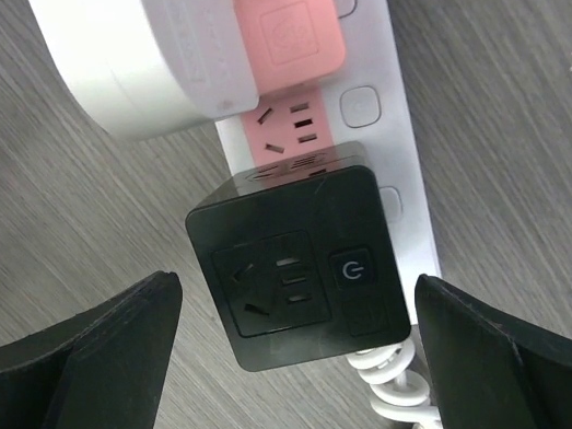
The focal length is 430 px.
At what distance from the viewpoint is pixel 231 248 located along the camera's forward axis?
5.10 inches

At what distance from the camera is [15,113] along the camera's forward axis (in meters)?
0.220

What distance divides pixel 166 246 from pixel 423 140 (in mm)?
141

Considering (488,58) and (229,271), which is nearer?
(229,271)

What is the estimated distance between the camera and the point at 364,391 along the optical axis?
24.1 centimetres

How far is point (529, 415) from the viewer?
2.83 inches

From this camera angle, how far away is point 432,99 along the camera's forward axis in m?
0.198

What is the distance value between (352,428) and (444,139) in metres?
0.174

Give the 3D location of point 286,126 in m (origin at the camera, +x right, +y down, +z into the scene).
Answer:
(0.000, -0.035, 0.176)

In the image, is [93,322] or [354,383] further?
[354,383]

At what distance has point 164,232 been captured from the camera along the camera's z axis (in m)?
0.228

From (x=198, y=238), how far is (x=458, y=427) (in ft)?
0.290

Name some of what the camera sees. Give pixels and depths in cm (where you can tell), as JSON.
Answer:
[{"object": "black cube plug", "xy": [296, 261], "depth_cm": 12.9}, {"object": "coiled white cord", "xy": [393, 381]}, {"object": "large white adapter", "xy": [141, 47]}, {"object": "pink-and-white socket strip", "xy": [393, 102], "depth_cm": 17.2}]

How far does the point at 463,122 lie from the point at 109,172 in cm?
17.5

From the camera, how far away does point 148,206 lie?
0.739 feet

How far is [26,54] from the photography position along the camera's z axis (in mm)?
212

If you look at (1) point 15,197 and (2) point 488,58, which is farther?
(1) point 15,197

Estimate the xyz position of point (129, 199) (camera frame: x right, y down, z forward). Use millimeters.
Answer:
(-80, -7, 225)
